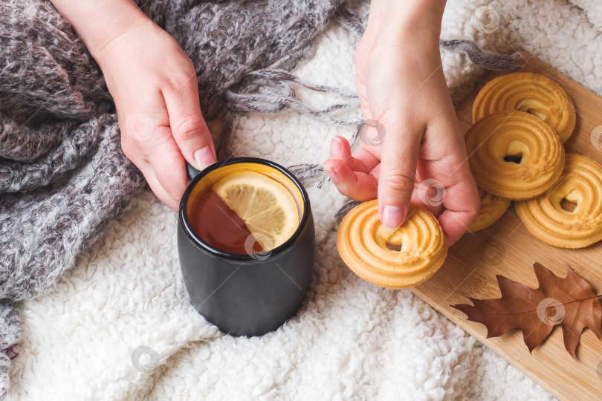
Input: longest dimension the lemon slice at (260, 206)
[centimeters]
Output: 5.5 cm
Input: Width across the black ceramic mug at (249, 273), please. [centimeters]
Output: 8.4 cm
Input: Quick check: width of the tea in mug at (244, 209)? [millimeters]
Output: 72 mm
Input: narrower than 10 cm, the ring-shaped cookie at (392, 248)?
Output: yes
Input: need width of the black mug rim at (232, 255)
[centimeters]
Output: 7.8 cm
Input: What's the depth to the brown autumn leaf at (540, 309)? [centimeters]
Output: 57.7 cm
